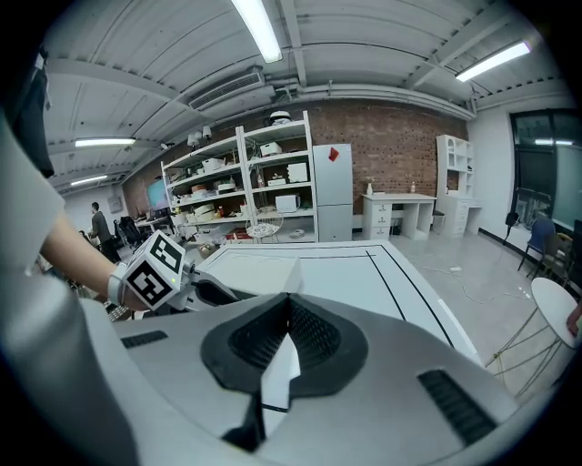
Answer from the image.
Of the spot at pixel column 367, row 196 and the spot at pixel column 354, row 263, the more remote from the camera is the spot at pixel column 367, row 196.
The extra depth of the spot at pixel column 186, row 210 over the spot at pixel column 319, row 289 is 2.28 m.
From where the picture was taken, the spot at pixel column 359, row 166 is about 2.19 m away.
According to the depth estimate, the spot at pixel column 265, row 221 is 2.40 m from the camera.
